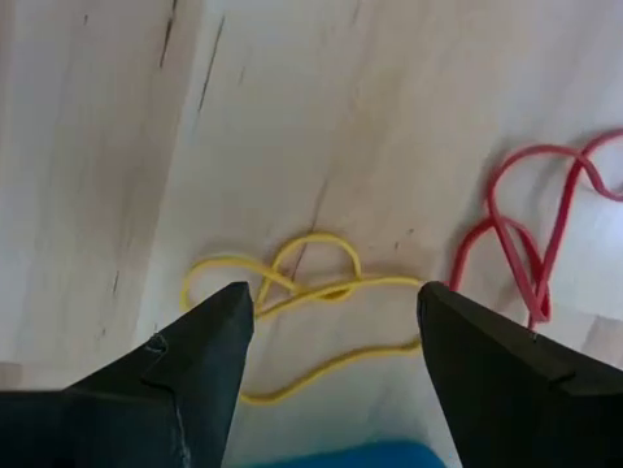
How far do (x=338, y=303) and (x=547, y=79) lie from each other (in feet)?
0.32

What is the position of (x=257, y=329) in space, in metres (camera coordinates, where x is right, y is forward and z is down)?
(-0.018, 0.142, 0.032)

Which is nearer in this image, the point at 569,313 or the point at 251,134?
the point at 251,134

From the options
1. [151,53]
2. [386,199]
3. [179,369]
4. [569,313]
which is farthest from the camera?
[569,313]

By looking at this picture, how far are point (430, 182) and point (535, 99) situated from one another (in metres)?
0.04

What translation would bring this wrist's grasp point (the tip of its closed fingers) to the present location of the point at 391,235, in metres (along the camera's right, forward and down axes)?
(0.018, 0.029, -0.017)

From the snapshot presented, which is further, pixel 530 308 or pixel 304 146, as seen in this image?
pixel 530 308

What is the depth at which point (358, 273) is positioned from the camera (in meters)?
0.14

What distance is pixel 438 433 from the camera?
0.17 metres

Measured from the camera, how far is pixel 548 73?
5.13 inches

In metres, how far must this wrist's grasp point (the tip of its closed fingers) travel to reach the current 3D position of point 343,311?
0.04

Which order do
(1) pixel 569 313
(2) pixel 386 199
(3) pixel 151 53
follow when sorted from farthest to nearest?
(1) pixel 569 313 > (2) pixel 386 199 > (3) pixel 151 53

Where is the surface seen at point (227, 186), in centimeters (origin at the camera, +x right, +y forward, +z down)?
(-2.5, 12.5, -1.4)

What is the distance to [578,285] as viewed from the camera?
0.16 metres

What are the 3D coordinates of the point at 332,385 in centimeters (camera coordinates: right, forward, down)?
(0.8, 15.3, 5.5)

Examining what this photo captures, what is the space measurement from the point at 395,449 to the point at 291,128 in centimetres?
12.5

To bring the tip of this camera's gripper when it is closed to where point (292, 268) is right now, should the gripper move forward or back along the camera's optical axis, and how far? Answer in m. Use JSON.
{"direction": "forward", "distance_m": 0.027}

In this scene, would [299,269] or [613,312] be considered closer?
[299,269]

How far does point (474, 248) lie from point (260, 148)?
0.261ft

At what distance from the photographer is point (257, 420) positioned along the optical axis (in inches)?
6.02

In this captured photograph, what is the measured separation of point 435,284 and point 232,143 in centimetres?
6.8

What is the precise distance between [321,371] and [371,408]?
0.03 meters

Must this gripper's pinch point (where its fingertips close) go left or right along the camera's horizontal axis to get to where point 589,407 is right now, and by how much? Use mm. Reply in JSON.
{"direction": "right", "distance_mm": 28}

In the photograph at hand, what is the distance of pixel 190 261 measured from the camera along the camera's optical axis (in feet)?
0.43

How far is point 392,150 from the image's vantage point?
0.13 m

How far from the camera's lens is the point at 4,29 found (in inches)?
4.09

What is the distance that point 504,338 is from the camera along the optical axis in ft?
0.25
